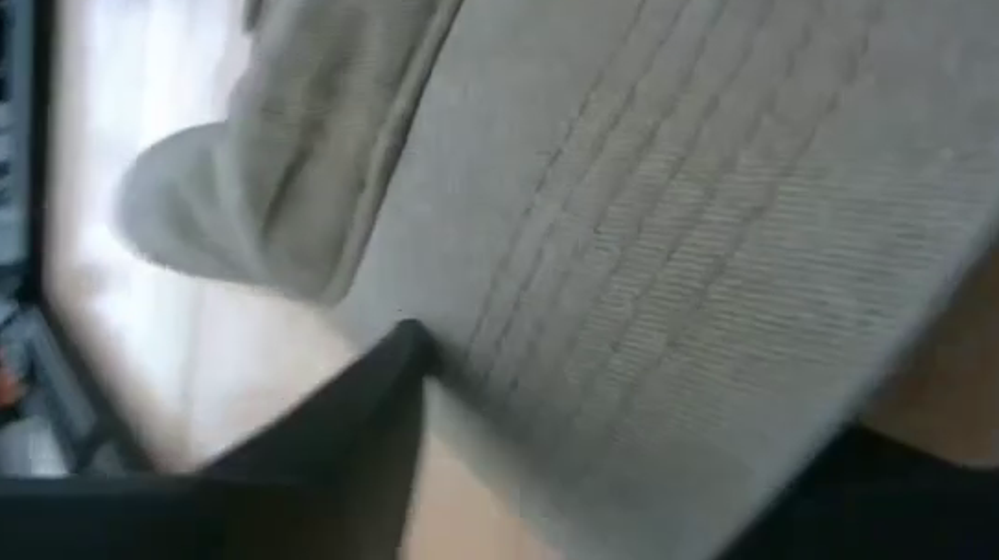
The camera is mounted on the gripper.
the tan hat at <679, 201> left/right from fingers: right 0.8 inches
